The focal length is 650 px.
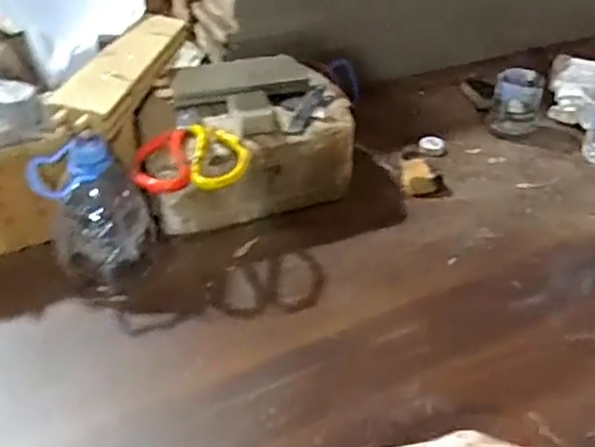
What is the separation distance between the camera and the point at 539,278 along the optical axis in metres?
0.656

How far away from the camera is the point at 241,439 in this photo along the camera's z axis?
520mm

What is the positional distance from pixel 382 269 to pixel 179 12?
70.1 centimetres

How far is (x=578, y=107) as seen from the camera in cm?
86.8

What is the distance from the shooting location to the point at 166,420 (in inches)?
21.05

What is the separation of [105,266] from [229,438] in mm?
209

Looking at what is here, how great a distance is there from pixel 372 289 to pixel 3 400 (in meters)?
0.337

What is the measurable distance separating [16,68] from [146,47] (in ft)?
0.445

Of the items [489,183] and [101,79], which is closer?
[101,79]

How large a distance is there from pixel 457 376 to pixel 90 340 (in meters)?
0.327

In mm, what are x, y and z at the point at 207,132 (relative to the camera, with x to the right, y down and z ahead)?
(-90, -91, 659)

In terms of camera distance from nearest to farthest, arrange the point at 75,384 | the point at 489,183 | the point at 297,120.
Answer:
the point at 75,384, the point at 297,120, the point at 489,183

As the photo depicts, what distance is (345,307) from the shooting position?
625mm

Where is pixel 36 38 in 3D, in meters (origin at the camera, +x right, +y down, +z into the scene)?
(-0.287, -0.203, 0.729)

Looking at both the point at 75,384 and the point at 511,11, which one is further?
the point at 511,11

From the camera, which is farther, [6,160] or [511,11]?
[511,11]

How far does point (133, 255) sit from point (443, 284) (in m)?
0.307

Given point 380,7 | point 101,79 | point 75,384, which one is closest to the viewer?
point 75,384

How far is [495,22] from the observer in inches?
46.94

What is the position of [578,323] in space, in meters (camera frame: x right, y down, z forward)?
(0.269, 0.096, 0.615)

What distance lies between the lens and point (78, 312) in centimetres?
61.4

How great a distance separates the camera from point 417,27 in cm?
116.5

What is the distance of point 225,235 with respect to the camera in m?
0.688
